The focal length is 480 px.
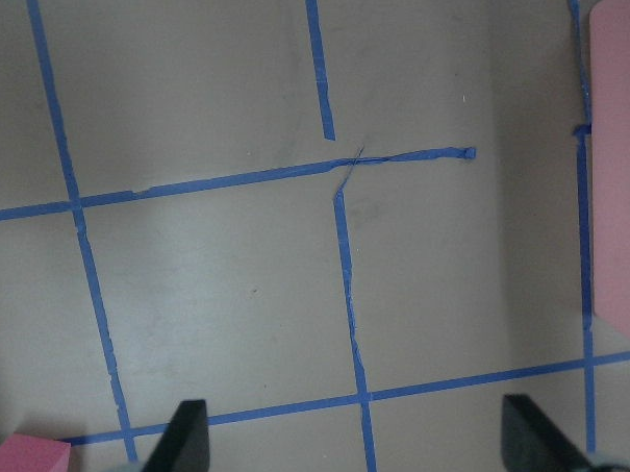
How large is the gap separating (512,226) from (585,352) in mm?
159

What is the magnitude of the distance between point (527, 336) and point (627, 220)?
0.150 m

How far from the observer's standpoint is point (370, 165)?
46.2 cm

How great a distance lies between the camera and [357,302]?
48.4 cm

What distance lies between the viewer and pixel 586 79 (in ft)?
1.489

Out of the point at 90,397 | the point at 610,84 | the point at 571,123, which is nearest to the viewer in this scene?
the point at 610,84

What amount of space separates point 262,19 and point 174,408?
0.390 metres

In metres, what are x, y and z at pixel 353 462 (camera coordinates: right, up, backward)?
(0.041, -0.239, -0.513)

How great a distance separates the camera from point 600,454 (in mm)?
523

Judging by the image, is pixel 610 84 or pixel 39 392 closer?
pixel 610 84

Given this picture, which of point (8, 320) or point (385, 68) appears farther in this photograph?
point (8, 320)

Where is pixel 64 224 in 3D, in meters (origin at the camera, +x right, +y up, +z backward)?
(-0.239, 0.011, -0.462)

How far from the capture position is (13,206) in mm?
458

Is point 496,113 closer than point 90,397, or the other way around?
point 496,113

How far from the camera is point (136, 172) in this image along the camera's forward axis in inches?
17.93

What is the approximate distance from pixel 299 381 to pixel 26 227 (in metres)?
0.305

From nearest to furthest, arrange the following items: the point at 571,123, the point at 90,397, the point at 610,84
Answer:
the point at 610,84 → the point at 571,123 → the point at 90,397

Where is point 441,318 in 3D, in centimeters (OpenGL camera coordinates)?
(12.7, -8.3, -49.0)

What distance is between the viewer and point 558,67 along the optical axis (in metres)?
0.452

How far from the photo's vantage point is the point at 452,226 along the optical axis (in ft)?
1.557

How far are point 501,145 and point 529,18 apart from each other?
4.62 inches

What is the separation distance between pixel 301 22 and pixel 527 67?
0.214 meters

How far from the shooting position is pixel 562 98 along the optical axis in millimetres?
457
